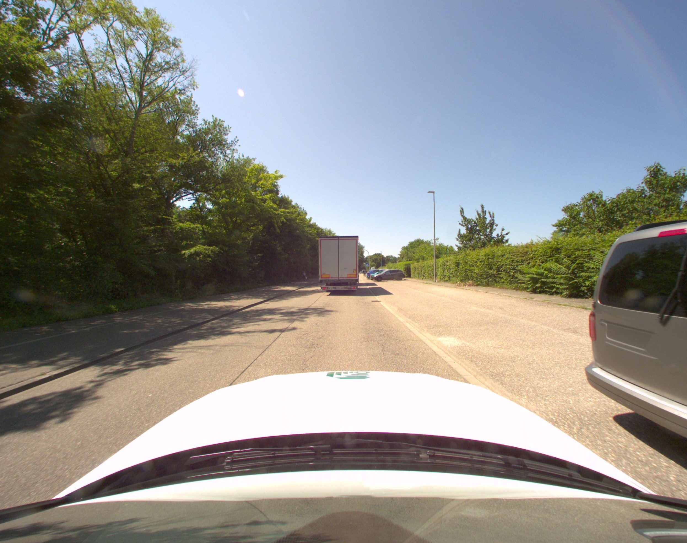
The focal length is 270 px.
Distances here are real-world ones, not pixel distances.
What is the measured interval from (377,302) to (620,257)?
11.1 m

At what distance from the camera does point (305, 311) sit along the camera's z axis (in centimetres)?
1022

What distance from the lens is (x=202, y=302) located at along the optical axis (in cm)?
1375

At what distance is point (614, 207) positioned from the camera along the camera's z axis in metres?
10.4

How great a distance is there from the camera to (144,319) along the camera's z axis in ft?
29.0

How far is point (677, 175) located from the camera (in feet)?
28.6

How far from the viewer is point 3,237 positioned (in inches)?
348

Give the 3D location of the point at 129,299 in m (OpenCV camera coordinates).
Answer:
(-9.75, 1.26, 12.20)

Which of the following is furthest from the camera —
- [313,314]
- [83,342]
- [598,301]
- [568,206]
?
[568,206]

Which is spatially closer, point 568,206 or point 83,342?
point 83,342

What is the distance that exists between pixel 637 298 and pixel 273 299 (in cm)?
1617

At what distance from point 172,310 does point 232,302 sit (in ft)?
10.6

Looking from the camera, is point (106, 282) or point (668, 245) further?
point (106, 282)

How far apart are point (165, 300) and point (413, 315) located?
12233 mm

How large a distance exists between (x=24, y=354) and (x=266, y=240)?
26.4m

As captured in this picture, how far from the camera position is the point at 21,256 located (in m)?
8.52

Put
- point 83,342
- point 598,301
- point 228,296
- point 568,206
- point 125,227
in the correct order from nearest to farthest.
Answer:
1. point 598,301
2. point 83,342
3. point 125,227
4. point 568,206
5. point 228,296

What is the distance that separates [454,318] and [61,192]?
1297cm

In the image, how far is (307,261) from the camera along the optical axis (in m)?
47.8

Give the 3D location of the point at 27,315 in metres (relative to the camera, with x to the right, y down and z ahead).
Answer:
(-9.41, 1.28, 8.01)

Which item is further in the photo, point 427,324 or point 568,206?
point 568,206

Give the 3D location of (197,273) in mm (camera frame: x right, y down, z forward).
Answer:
(-10315, 171, 18982)

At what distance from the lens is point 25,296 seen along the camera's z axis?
8.21m
